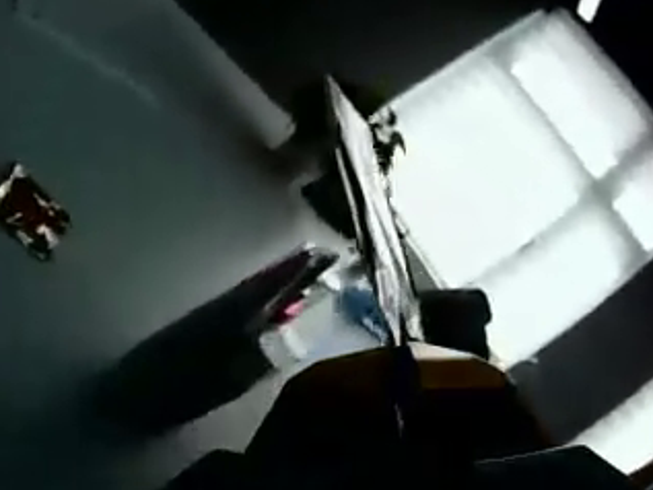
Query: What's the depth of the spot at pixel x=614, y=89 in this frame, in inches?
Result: About 86.8 in.
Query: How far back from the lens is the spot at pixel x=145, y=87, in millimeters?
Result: Around 598 mm.
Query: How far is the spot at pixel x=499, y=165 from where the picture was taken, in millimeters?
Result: Depth: 2368 mm.
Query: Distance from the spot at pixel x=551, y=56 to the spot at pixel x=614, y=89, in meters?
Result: ~0.484 m
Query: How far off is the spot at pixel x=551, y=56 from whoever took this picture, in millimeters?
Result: The camera is 2320 mm from the spot at pixel x=551, y=56.
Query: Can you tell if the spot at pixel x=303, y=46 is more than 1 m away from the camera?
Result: yes
